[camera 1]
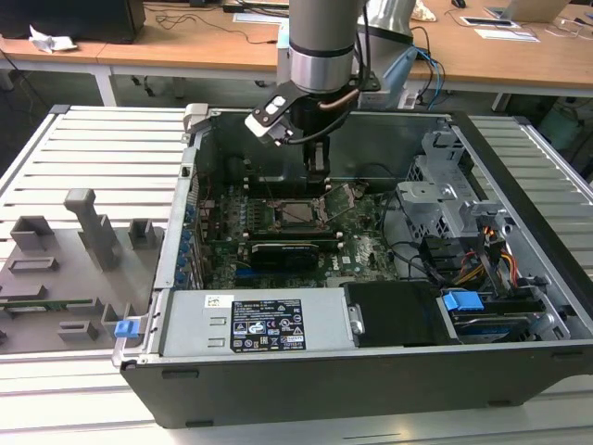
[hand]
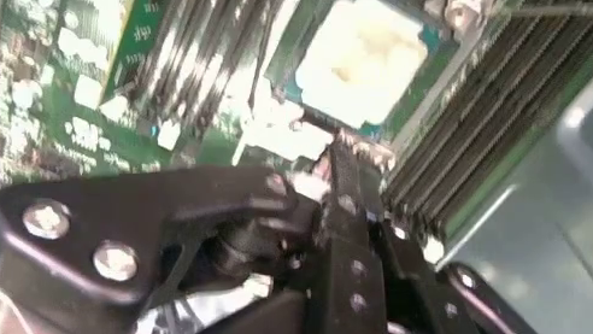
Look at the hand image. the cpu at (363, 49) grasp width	4.4cm.
